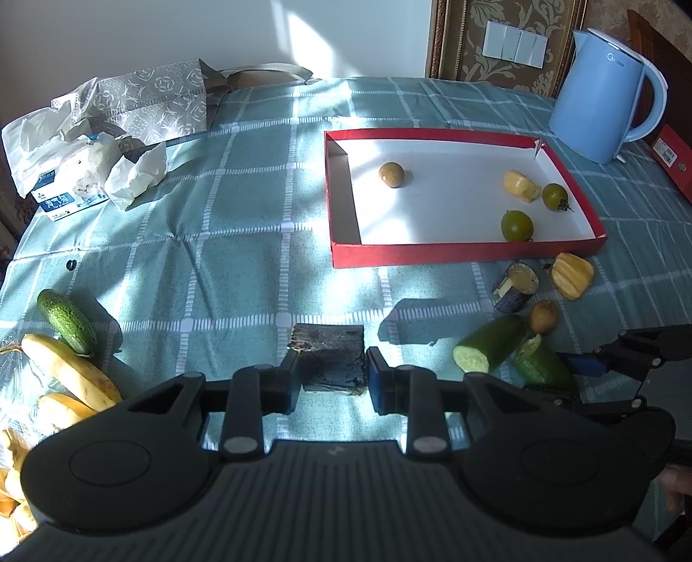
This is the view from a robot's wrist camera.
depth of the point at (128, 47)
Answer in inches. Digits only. 19.7
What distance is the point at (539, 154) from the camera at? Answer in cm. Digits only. 37.7
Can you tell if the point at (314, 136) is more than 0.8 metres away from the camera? no
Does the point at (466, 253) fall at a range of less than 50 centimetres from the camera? yes
